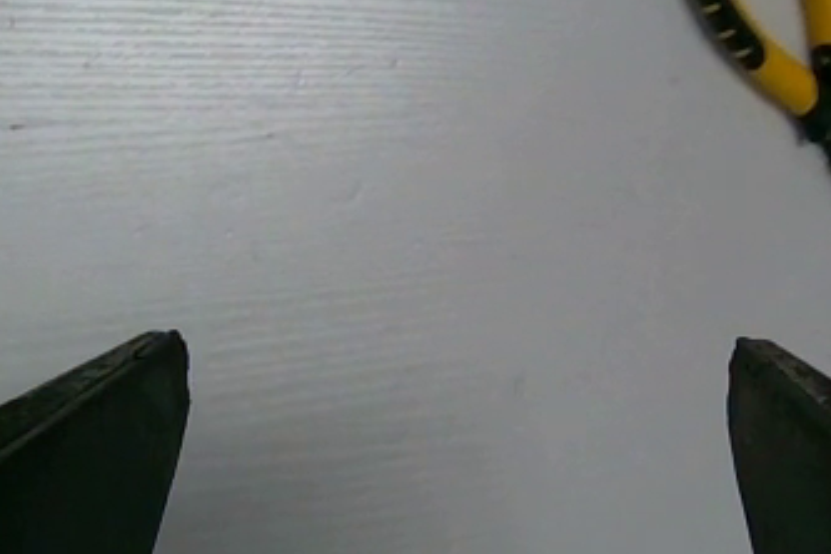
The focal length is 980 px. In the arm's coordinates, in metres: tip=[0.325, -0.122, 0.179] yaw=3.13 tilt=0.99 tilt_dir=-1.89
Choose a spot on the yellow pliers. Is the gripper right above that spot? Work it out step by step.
Yellow pliers: pixel (824, 96)
Spot straight below the gripper: (250, 318)
Error right in the image ~ 0.203 m
Error up in the image ~ 0.080 m
Image right, in the arm's axes = (cos(yaw), sin(yaw)) = (cos(3.13), sin(3.13)) = (-1.000, 0.012)
Image up, in the arm's axes = (-sin(yaw), cos(yaw)) = (-0.012, -1.000)
Move = error right * image right + error up * image up = 0.203 * (-1.000, 0.012) + 0.080 * (-0.012, -1.000) = (-0.204, -0.078) m
New position = tip + move = (0.325, -0.122) + (-0.204, -0.078) = (0.121, -0.200) m
Length of the move = sqrt((-0.204)**2 + (-0.078)**2) = 0.218 m
Lined up (within 0.02 m)? 0.218 >= 0.02, so no
